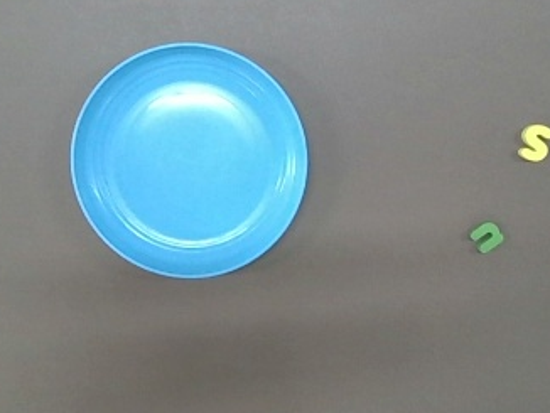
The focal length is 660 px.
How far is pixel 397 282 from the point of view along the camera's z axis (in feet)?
1.944

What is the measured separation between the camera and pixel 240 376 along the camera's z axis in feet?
1.966

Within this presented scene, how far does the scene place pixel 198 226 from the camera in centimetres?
56.7

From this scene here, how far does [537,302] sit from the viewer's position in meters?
0.601

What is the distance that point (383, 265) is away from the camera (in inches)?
23.21

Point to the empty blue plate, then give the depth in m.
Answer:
[191, 160], 0.560 m

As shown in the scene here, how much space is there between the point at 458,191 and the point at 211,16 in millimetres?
263

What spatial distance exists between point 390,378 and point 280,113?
10.33 inches

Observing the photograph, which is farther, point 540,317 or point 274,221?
point 540,317

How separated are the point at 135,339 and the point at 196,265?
94 millimetres

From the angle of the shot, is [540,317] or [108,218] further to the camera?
[540,317]

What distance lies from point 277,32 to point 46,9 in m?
0.197

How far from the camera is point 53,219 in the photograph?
1.868ft

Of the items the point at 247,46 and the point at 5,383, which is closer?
the point at 247,46

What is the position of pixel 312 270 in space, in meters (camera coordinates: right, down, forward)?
(0.033, 0.057, 0.587)

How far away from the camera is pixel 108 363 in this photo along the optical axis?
59.2 cm

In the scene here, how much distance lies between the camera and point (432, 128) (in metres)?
0.573

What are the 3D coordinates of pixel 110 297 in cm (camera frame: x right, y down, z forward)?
(-14.8, 8.1, 58.3)
